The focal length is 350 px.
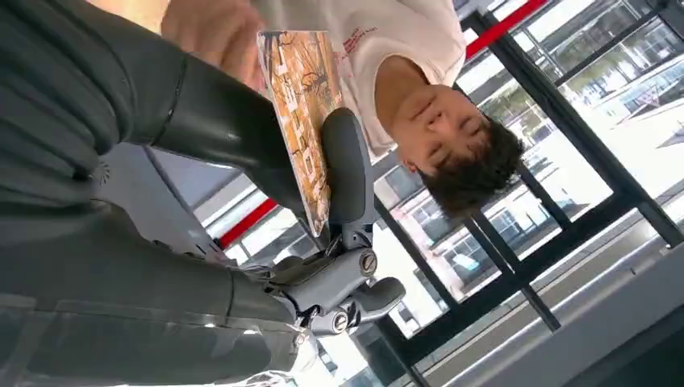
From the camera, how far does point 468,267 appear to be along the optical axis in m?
3.287

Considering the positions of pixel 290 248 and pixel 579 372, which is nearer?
pixel 579 372

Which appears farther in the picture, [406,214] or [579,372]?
[406,214]

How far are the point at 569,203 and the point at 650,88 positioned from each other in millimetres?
1256

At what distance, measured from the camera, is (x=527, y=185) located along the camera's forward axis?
3225 millimetres

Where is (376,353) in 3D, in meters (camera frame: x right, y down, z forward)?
(0.326, 1.536, 3.395)

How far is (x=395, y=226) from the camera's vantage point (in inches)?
136.45

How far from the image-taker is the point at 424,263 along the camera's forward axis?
11.050 feet

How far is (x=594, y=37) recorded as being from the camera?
10.618 ft

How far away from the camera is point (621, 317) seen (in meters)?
2.673

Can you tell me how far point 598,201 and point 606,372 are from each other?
1410mm

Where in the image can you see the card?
[302,113]

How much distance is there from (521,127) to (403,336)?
7.509ft

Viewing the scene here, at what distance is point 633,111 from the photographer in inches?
123.56

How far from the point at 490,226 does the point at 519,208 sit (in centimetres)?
31.1

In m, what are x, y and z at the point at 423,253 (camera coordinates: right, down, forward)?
(0.777, 0.556, 3.387)

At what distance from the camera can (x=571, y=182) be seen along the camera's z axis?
125.10 inches
